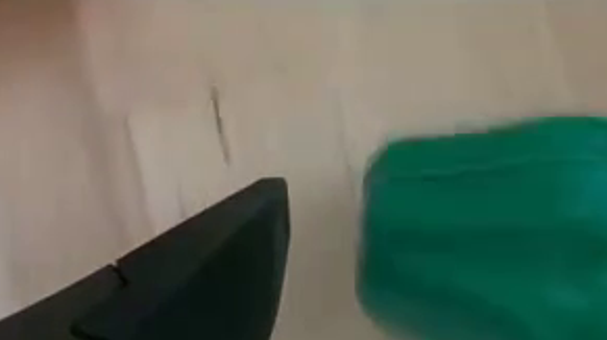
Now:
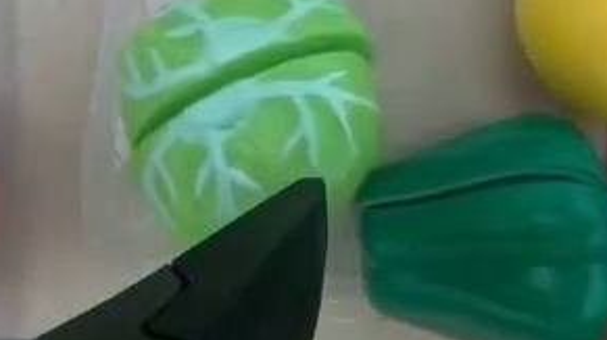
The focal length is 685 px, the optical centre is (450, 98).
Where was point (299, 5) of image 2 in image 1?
out of view
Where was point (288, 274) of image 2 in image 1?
on the gripper
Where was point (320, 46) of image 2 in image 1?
out of view
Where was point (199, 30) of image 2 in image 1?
out of view
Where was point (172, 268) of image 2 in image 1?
on the gripper
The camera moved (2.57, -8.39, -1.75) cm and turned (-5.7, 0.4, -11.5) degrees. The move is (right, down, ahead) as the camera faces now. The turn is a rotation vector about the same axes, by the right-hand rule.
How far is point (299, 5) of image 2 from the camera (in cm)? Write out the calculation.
Same point in image 1: out of view, so can't triangulate
Depth by eye ~ 12.1 cm
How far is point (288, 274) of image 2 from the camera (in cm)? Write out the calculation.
Same point in image 1: it moves with the camera, so can't triangulate
Depth by eye ~ 8.5 cm
